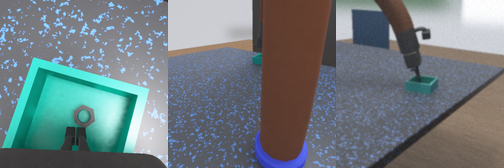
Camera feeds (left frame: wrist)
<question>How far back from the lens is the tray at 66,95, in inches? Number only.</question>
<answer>7.3</answer>
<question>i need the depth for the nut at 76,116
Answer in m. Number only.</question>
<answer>0.171</answer>
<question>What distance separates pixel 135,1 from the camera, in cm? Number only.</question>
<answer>20.2</answer>
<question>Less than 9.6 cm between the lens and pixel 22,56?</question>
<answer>no</answer>
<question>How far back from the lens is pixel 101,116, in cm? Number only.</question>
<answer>18.0</answer>
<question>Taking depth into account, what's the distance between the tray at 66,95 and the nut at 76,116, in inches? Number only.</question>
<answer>1.1</answer>
